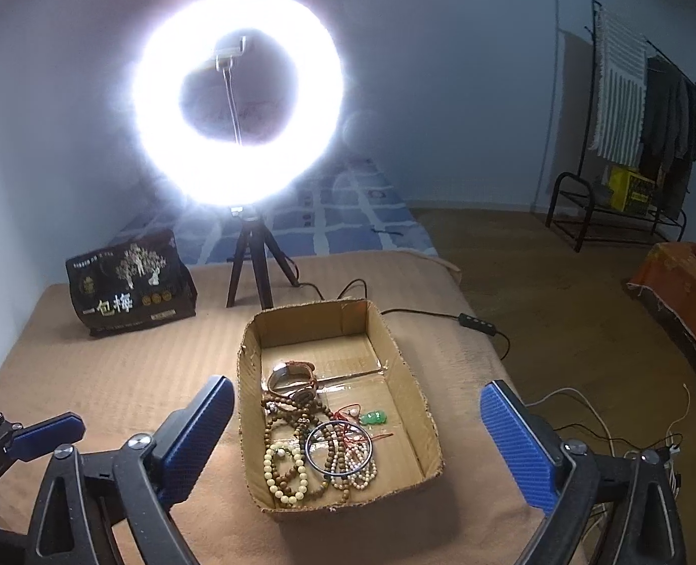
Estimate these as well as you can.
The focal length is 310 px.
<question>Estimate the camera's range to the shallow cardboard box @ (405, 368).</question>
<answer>roughly 326 mm</answer>
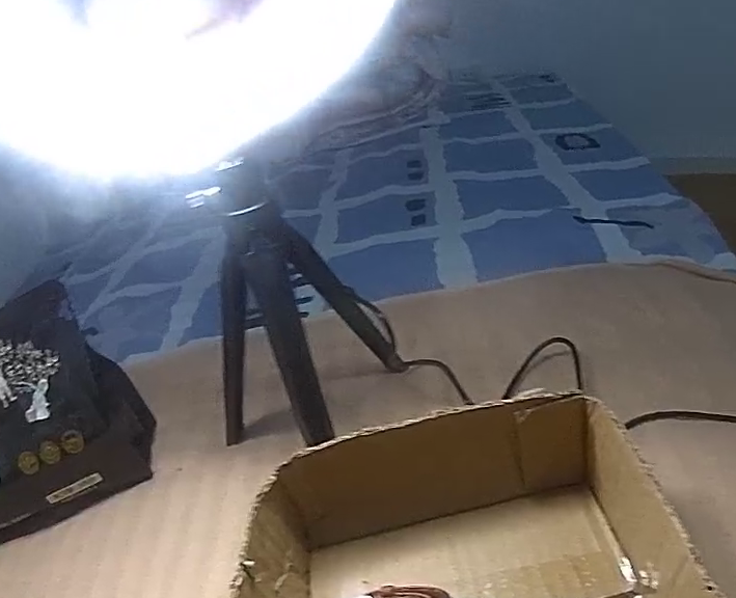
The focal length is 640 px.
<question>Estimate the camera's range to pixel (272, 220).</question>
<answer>roughly 343 mm</answer>
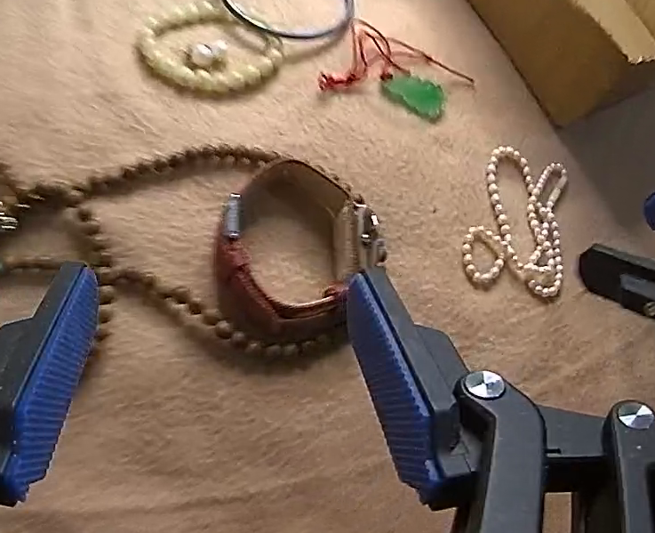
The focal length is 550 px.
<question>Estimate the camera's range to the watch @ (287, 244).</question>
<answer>roughly 211 mm</answer>
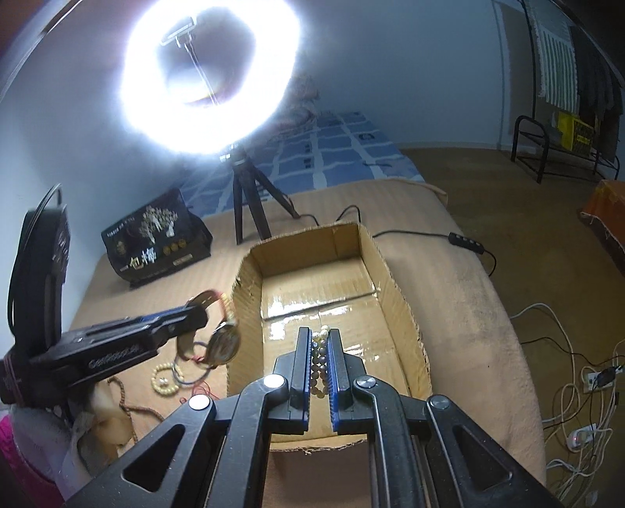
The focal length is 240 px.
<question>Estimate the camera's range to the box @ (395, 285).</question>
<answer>roughly 239 mm</answer>
